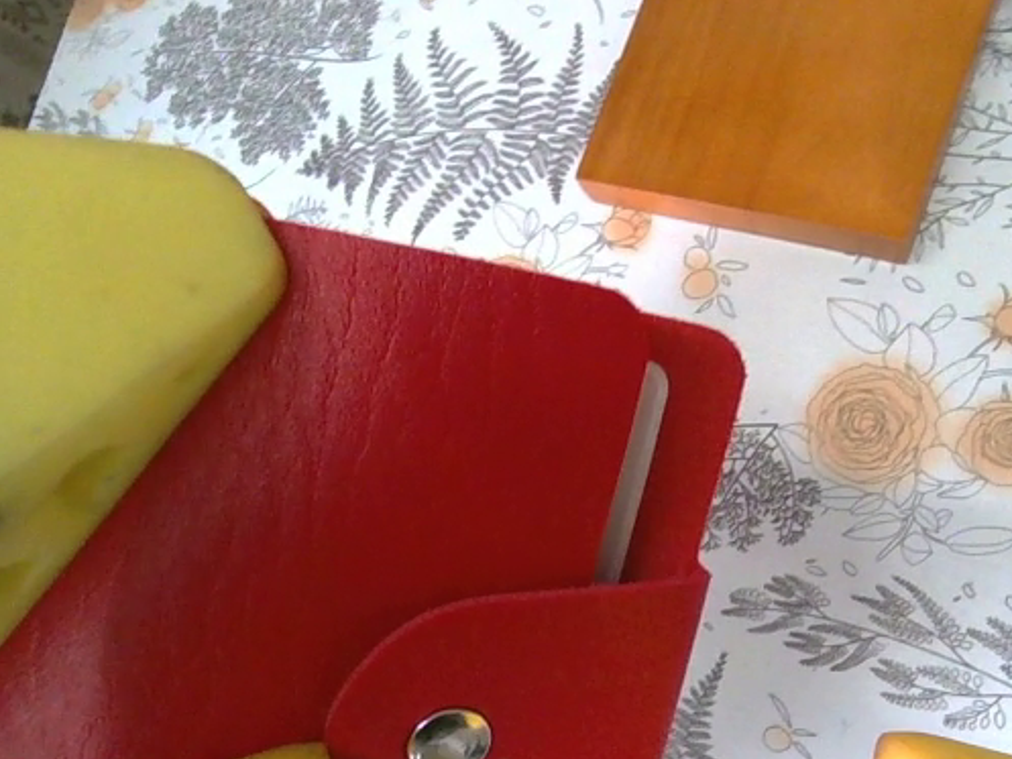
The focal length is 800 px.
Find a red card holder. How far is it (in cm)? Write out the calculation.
Position in the image: (353, 552)
Edge pixels: (100, 527), (680, 683)
Apparent size = sqrt((680 - 100)^2 + (683 - 527)^2) = 601 px
True size: about 6.3 cm
Depth = focal length * true size / apparent size = 800 * 6.3 / 601 = 8.4 cm
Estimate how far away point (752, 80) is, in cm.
27.0
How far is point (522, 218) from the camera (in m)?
0.32
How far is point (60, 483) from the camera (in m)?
0.06
